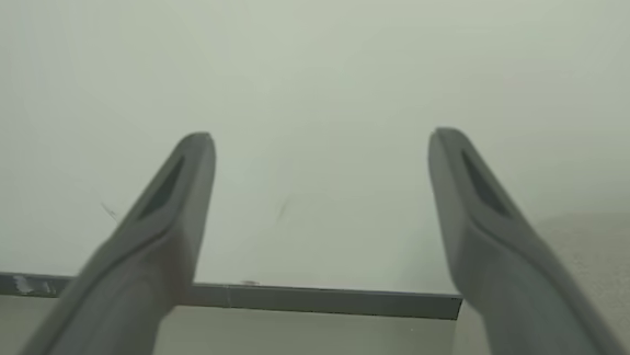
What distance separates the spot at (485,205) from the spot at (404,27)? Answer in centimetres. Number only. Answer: 49.7
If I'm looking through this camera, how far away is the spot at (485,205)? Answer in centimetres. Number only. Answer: 8.9
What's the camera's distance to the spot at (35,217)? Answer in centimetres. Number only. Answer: 79.0
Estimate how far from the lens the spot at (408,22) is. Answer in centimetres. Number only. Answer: 55.2
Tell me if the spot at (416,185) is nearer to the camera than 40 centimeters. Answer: no
